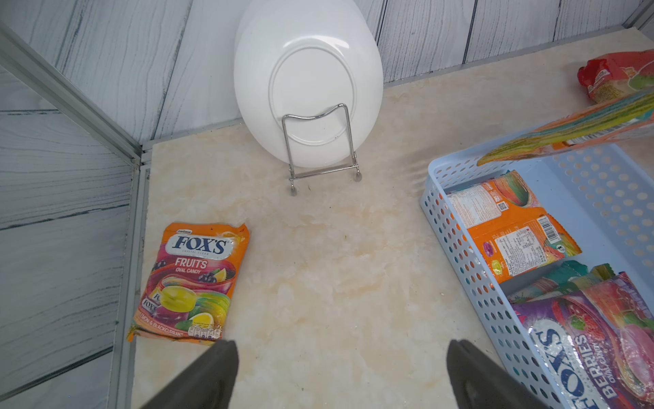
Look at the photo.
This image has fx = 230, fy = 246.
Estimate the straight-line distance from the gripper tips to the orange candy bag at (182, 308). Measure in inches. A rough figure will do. 11
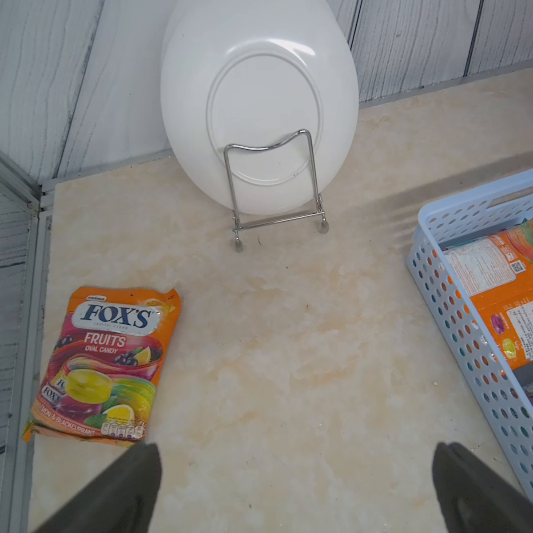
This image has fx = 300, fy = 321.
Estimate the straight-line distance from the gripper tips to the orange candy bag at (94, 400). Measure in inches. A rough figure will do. 11
